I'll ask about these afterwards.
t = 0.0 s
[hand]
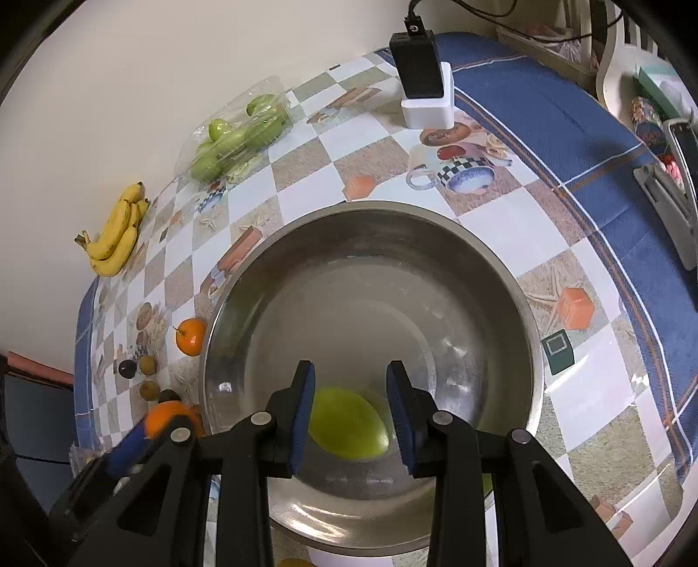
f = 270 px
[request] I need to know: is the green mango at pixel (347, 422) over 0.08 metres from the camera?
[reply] Yes
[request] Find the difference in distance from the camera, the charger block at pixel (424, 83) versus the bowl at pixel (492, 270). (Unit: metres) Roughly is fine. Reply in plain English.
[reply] That's about 0.04 metres.
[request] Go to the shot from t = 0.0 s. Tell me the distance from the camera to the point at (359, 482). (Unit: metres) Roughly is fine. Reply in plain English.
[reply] Looks like 0.15 metres.
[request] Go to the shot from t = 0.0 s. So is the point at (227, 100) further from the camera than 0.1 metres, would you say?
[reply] Yes
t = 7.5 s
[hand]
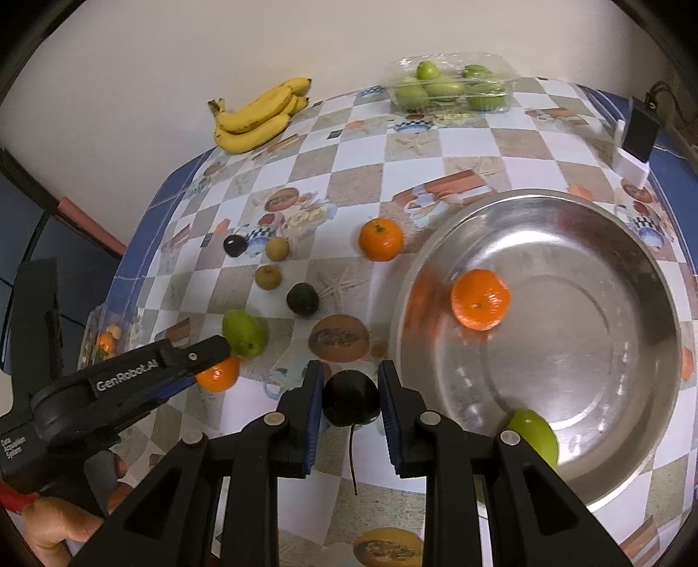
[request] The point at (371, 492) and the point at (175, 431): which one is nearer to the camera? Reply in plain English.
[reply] It looks like the point at (371, 492) is nearer.
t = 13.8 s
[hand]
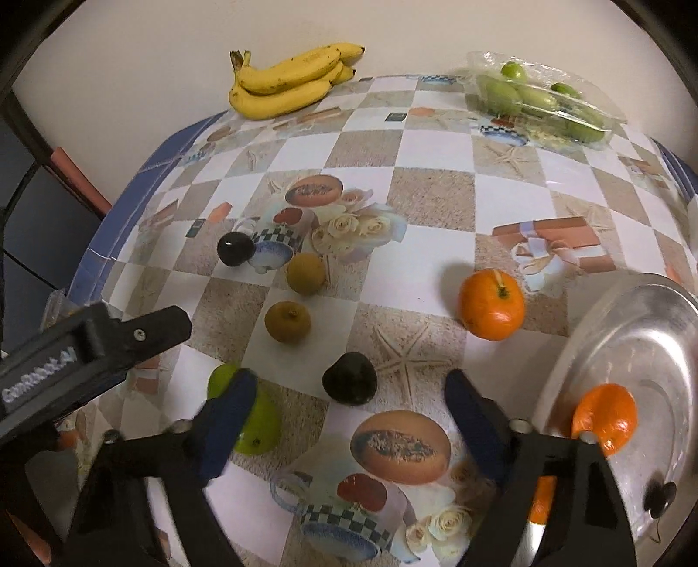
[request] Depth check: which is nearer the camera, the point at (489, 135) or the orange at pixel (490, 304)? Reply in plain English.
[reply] The orange at pixel (490, 304), I think.
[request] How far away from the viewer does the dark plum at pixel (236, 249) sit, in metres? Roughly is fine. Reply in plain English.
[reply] Somewhere near 0.18 metres.
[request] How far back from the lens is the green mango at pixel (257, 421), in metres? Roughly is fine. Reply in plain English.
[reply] The camera is 0.12 metres from the green mango at pixel (257, 421).
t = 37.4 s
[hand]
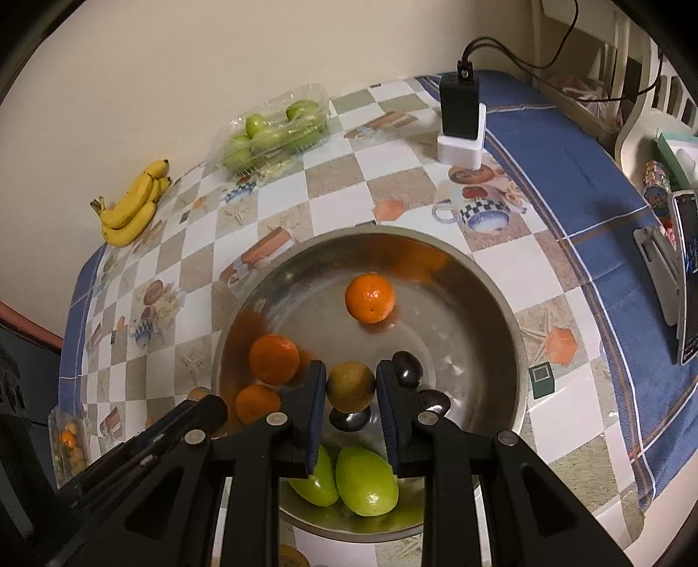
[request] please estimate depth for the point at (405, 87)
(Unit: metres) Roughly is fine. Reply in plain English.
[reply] Looks like 0.33 metres.
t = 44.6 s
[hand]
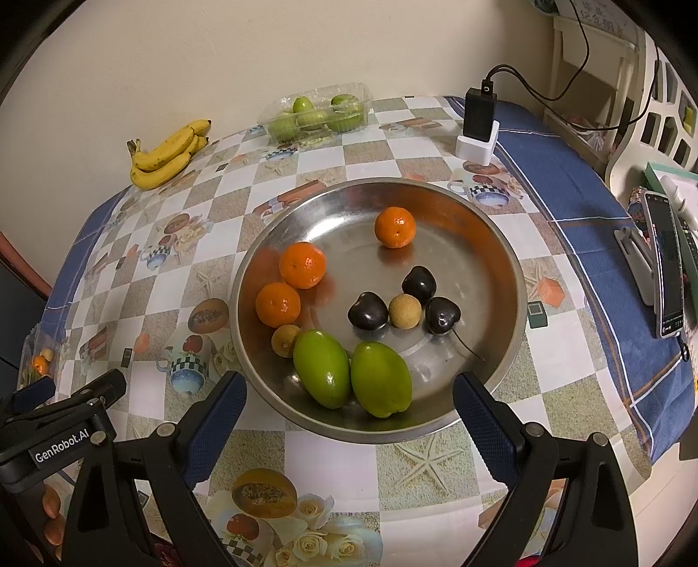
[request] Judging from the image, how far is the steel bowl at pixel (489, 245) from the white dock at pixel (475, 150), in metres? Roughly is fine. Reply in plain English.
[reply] They're about 0.17 metres apart.
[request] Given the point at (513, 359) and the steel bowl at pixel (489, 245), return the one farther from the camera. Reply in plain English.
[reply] The steel bowl at pixel (489, 245) sits farther back.
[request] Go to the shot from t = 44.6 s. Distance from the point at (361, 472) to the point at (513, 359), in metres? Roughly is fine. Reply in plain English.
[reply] Around 0.13 metres, point to point.
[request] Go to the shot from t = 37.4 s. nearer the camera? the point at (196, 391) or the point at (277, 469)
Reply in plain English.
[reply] It's the point at (277, 469).
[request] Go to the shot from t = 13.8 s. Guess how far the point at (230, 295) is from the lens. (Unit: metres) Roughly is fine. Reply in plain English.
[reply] Estimated at 0.19 metres.
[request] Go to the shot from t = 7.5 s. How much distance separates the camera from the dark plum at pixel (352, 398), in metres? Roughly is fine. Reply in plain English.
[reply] About 0.11 metres.
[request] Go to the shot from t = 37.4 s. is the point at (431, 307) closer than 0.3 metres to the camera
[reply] Yes
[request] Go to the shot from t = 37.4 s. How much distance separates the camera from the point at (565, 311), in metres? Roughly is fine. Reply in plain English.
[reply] 0.16 metres from the camera.
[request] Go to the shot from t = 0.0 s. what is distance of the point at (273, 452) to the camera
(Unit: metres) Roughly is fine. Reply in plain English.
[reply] About 0.07 metres from the camera.
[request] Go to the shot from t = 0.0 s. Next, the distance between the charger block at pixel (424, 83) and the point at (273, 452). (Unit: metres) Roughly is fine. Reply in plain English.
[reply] 0.28 metres or so.
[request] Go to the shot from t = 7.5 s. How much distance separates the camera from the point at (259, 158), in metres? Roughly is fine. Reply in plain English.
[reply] The depth is 0.39 metres.
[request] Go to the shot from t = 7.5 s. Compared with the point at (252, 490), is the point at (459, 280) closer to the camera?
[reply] No
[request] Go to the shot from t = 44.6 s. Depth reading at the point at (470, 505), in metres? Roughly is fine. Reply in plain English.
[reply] I'd estimate 0.12 metres.
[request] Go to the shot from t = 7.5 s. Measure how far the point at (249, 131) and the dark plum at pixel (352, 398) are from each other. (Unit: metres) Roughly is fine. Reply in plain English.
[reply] Somewhere around 0.50 metres.
